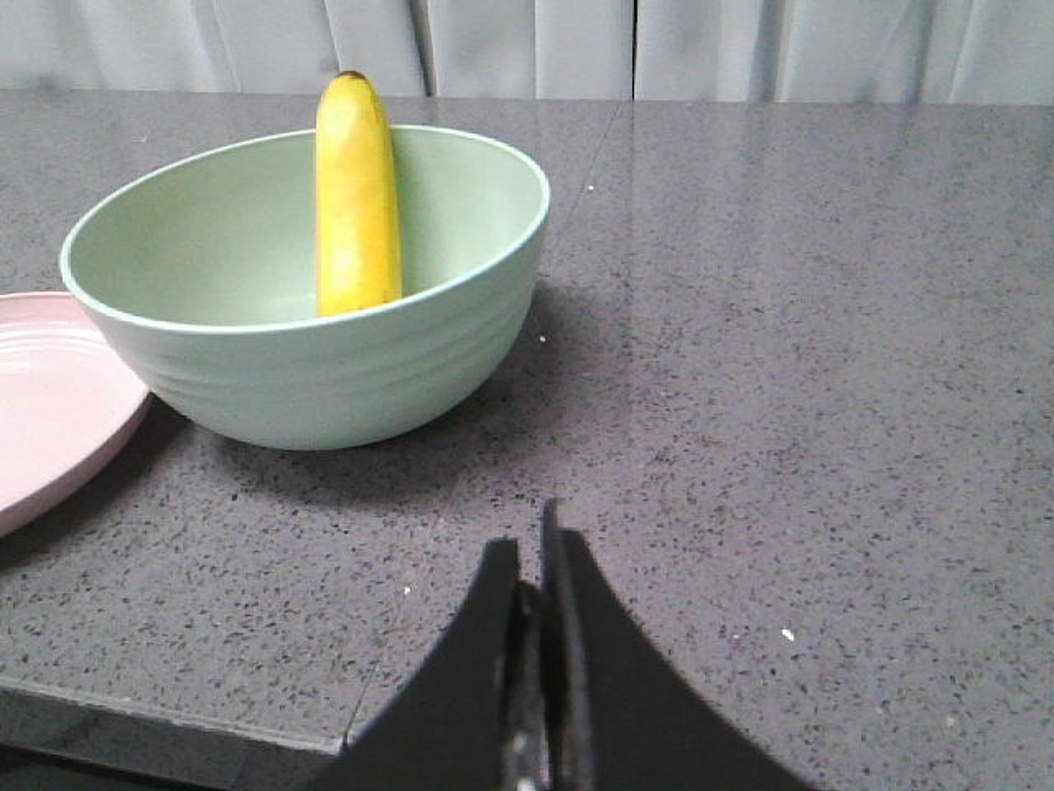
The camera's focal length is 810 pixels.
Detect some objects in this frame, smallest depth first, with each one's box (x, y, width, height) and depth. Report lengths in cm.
- yellow banana: [315, 73, 87, 243], 37.9 cm
- pink plate: [0, 292, 148, 244], 39.5 cm
- light green bowl: [61, 127, 489, 323], 40.1 cm

